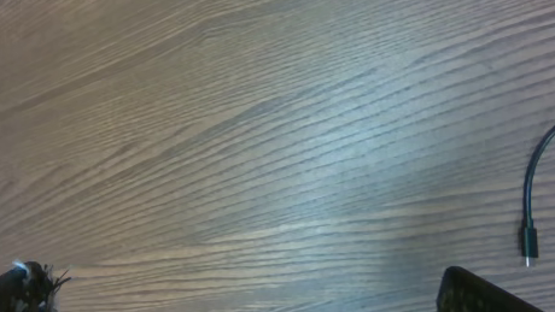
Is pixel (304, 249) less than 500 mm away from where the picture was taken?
yes
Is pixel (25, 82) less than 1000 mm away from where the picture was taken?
yes
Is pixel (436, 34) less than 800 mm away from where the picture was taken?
yes
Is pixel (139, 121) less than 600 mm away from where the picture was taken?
yes
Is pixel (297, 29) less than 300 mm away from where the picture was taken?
no
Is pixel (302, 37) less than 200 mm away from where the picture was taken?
no
